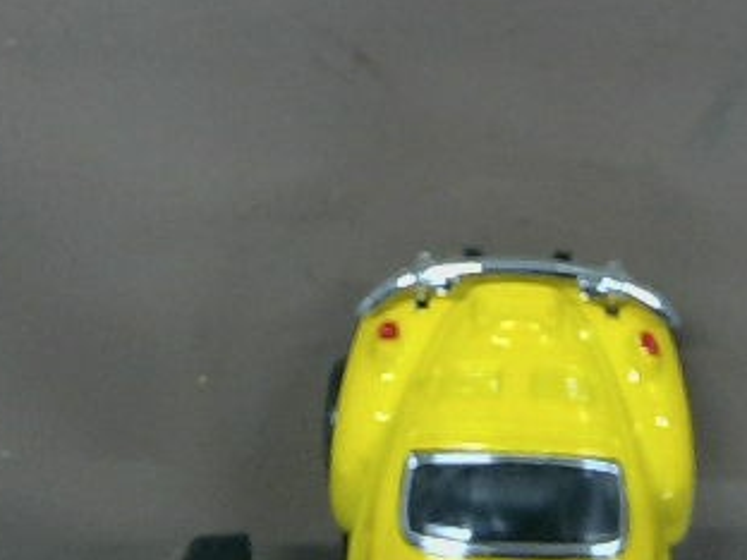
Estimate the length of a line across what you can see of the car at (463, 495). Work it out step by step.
Real size ≈ 4.4 cm
Opposite edges: (331, 495), (693, 495)
Apparent size = 693 - 331 = 362 px
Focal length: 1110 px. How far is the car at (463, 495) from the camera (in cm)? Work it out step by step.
Distance = focal length * real size / apparent size = 1110 * 4.4 / 362 = 13.5 cm
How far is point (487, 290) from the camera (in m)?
0.141
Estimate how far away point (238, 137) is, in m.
0.153
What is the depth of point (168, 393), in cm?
16.1
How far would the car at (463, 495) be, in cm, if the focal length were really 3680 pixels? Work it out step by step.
Distance = focal length * real size / apparent size = 3680 * 4.4 / 362 = 44.7 cm
